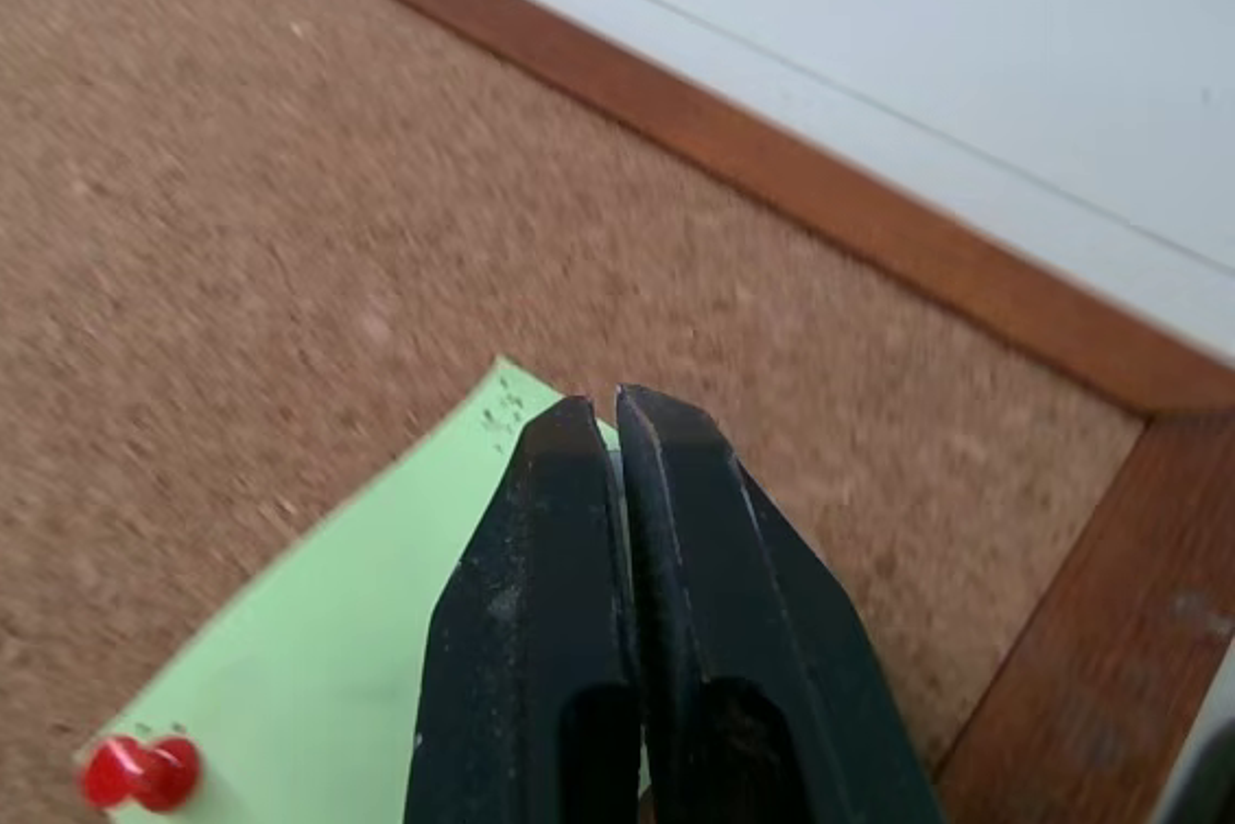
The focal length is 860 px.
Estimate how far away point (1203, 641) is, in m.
0.102
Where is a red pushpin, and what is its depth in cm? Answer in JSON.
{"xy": [138, 772], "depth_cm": 9.4}
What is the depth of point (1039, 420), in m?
0.124
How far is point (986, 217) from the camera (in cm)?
16.3
